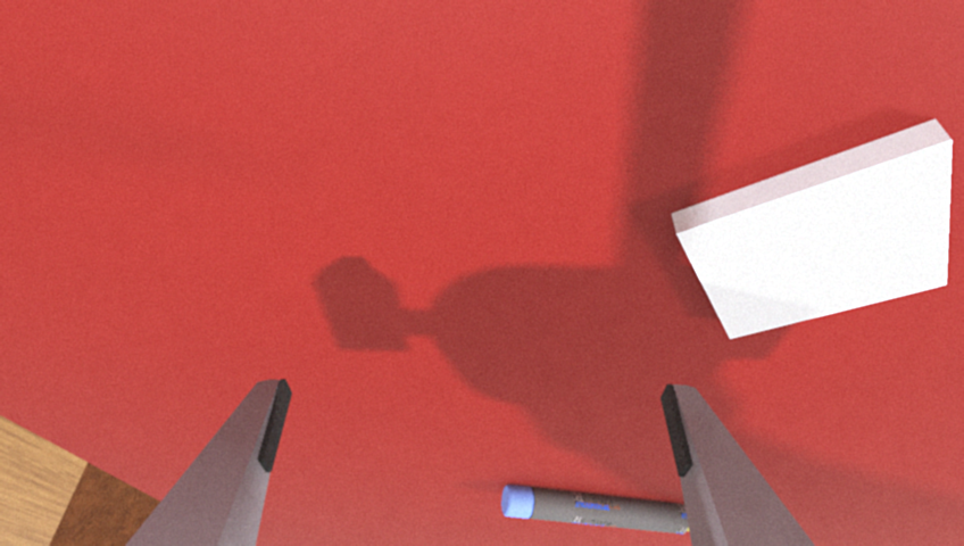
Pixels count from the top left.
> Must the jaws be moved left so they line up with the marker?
No
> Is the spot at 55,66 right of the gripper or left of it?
Left
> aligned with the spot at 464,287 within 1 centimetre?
No
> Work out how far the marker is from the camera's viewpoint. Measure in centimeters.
32.3 centimetres
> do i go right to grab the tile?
Yes
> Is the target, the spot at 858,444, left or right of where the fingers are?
Right
